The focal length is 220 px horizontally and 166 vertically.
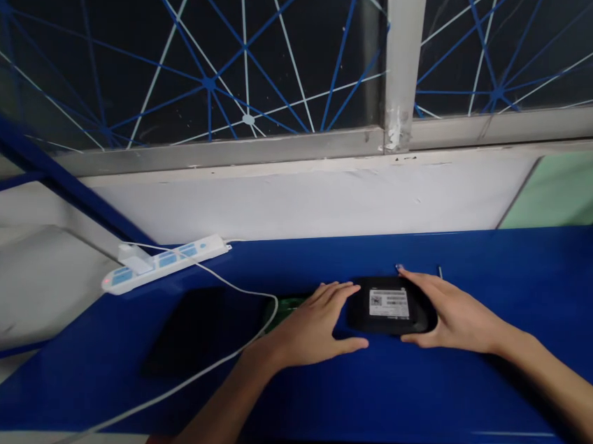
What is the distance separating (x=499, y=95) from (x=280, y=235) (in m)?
0.623

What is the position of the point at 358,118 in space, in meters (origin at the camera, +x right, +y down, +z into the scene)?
(0.121, -0.271, 0.400)

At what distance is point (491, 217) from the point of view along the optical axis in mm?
434

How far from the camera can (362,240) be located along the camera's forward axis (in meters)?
0.566

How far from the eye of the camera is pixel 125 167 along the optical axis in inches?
23.41

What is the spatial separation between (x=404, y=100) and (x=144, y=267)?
0.695 metres

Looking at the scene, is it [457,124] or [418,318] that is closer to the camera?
[418,318]

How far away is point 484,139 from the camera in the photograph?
391mm

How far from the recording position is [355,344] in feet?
0.945

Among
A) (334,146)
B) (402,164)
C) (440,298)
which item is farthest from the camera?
(334,146)

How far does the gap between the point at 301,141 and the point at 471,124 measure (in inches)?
14.14

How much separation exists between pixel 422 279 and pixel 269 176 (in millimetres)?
364

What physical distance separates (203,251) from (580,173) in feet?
2.716

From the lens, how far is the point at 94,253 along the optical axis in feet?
2.586

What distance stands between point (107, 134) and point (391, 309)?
0.711m

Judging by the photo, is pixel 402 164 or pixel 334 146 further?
pixel 334 146

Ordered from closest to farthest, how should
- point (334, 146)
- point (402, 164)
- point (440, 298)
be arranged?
point (440, 298) < point (402, 164) < point (334, 146)

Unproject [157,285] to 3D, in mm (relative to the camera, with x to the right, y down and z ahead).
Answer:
(-289, 180, 557)

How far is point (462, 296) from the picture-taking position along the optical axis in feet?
0.894

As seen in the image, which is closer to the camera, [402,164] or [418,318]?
[418,318]

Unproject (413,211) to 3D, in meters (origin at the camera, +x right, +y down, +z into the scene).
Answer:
(0.267, -0.032, 0.460)

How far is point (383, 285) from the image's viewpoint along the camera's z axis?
1.155 feet

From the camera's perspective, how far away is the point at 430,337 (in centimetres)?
26.8
